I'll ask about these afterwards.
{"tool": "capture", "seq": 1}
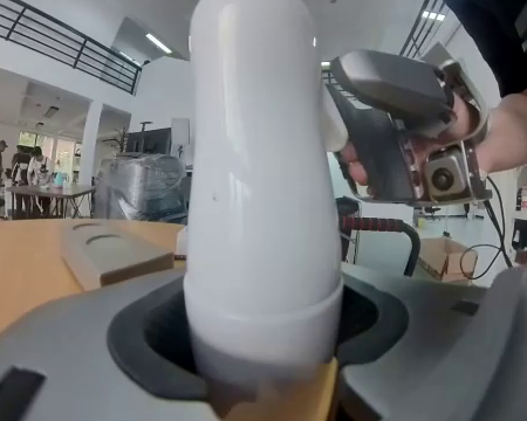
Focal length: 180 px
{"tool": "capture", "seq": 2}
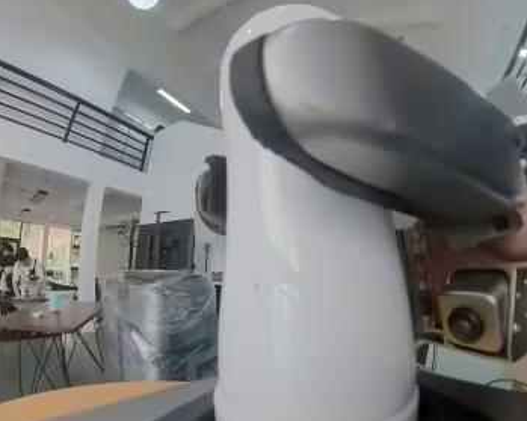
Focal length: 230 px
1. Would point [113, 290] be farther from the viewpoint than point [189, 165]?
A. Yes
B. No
B. No
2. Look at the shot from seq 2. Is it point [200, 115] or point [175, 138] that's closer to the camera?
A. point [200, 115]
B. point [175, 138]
B. point [175, 138]
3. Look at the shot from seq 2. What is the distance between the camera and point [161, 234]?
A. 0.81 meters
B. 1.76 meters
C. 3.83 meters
C. 3.83 meters
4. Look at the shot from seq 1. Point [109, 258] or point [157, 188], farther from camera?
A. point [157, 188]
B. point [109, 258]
A. point [157, 188]
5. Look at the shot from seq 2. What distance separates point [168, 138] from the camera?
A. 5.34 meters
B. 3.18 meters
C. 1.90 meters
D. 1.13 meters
A. 5.34 meters
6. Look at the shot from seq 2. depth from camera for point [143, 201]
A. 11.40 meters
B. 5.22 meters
B. 5.22 meters
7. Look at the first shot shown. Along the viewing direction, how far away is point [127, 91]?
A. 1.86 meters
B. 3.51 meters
B. 3.51 meters
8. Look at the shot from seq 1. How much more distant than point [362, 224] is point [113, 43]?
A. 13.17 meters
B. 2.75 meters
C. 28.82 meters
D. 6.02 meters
B. 2.75 meters
